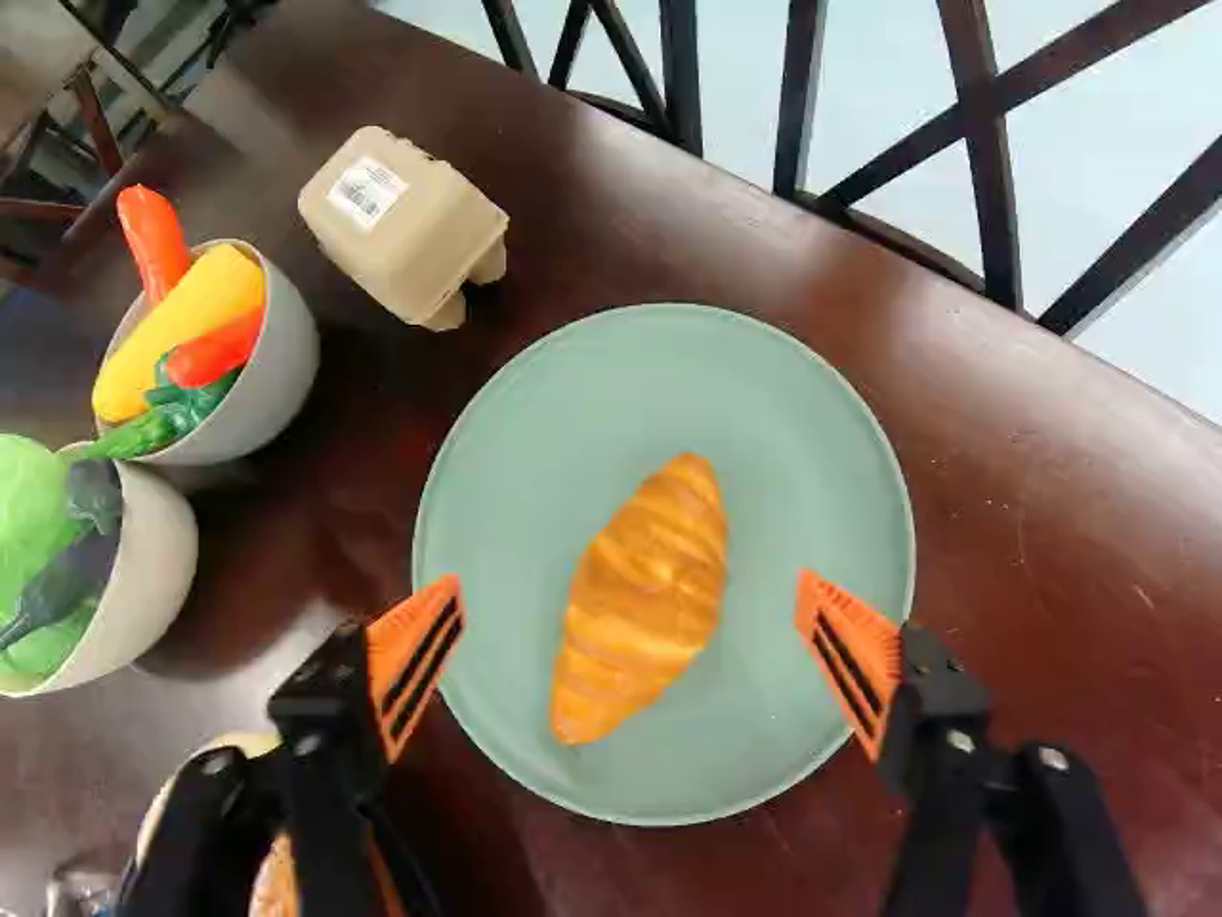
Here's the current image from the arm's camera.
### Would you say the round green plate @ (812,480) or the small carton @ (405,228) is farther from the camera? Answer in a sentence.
Looking at the round green plate @ (812,480) and the small carton @ (405,228), the one further back is the small carton.

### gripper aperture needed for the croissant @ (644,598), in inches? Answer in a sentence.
The width across the croissant @ (644,598) works out to 2.6 inches.

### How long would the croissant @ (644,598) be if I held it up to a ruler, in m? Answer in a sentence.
The maximum extent of the croissant @ (644,598) is roughly 0.124 meters.

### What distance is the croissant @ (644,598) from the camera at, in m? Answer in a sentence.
The croissant @ (644,598) sits 0.190 meters from the camera.

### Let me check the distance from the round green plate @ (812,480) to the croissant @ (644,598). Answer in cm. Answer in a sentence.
The actual distance between the round green plate @ (812,480) and the croissant @ (644,598) is close to 10.2 centimeters.

